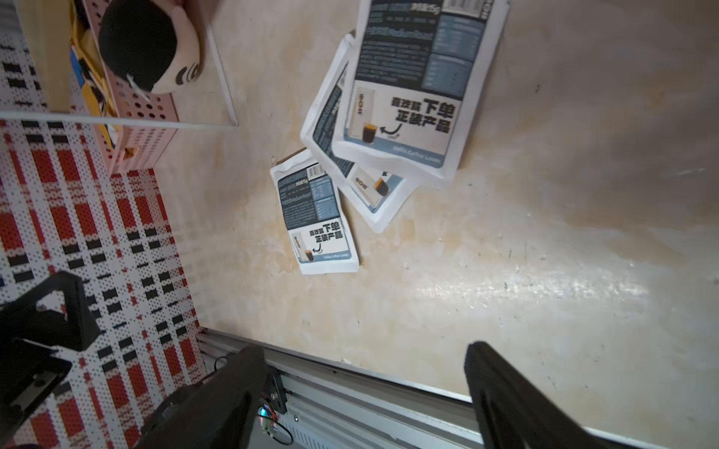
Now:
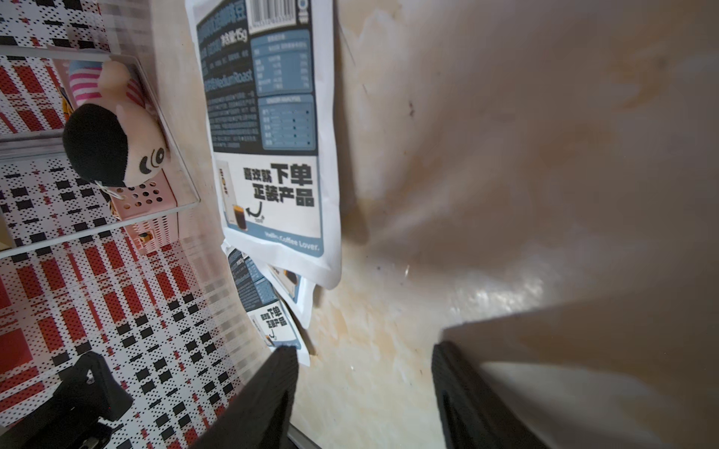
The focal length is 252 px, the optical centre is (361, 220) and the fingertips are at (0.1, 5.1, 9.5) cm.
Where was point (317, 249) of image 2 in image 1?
[439, 162]
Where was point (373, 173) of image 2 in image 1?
[493, 120]
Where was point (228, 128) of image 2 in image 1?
[388, 66]
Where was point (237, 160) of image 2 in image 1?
[388, 90]
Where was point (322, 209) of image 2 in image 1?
[453, 136]
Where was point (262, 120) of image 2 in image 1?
[429, 68]
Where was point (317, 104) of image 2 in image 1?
[472, 70]
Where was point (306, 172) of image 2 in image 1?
[451, 109]
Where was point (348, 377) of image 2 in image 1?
[396, 276]
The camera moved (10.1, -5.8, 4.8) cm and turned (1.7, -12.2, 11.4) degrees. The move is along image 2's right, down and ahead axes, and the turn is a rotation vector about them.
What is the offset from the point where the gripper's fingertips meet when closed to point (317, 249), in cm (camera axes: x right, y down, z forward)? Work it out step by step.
Match in image 1: (439, 162)
Lens distortion: small
Without the rotation = (439, 162) rotated by (-1.7, 12.2, -11.4) degrees = (488, 144)
Disparity in x = 488 - 317 = 171 px
Pixels from centre = 488 - 361 = 127 px
Depth = (focal length * move right - pixels from centre * move ahead) / disparity = (252 * 10.1 - 127 * 4.8) / 171 = (2545.2 - 609.6) / 171 = 1935.6 / 171 = 11.3 cm
Right of the camera = (x - centre x) * depth / focal length = (317 - 361) * 11.3 / 252 = -2.0 cm
Down from the camera = (y - centre y) * depth / focal length = (249 - 220) * 11.3 / 252 = 1.3 cm
Offset = (right, down, depth) - fingertips = (-2.0, 1.3, 11.3) - (0.1, 5.1, 9.5) = (-2.1, -3.8, 1.8) cm
Between the fingers? no
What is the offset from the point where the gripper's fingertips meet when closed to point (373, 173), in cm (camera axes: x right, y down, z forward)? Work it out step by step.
Match in image 1: (493, 120)
Lens distortion: small
Without the rotation = (493, 120) rotated by (-1.7, 12.2, -11.4) degrees = (542, 82)
Disparity in x = 542 - 373 = 169 px
Pixels from centre = 542 - 361 = 181 px
Depth = (focal length * move right - pixels from centre * move ahead) / disparity = (252 * 10.1 - 181 * 4.8) / 169 = (2545.2 - 868.8) / 169 = 1676.4 / 169 = 9.9 cm
Right of the camera = (x - centre x) * depth / focal length = (373 - 361) * 9.9 / 252 = 0.5 cm
Down from the camera = (y - centre y) * depth / focal length = (173 - 220) * 9.9 / 252 = -1.8 cm
Offset = (right, down, depth) - fingertips = (0.5, -1.8, 9.9) - (0.1, 5.1, 9.5) = (0.4, -6.9, 0.4) cm
Between the fingers? no
